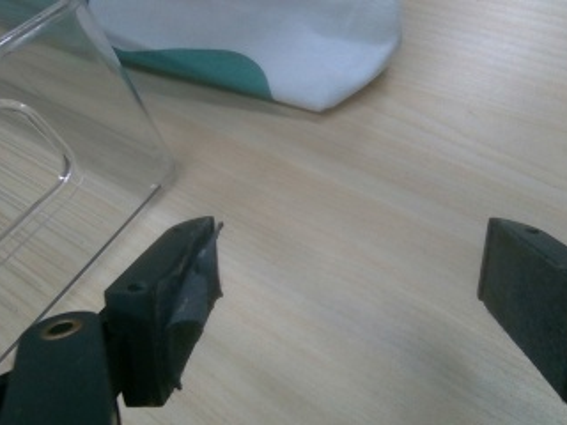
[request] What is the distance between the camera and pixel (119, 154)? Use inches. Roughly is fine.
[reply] Approx. 8 inches.
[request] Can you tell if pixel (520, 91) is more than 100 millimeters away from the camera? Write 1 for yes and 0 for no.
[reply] 1
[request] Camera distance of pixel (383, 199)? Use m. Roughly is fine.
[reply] Approx. 0.17 meters.
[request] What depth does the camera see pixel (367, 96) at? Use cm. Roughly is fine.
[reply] Approx. 21 centimeters.
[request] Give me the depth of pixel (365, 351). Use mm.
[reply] Approx. 138 millimeters.
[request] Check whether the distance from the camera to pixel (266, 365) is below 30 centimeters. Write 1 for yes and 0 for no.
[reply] 1
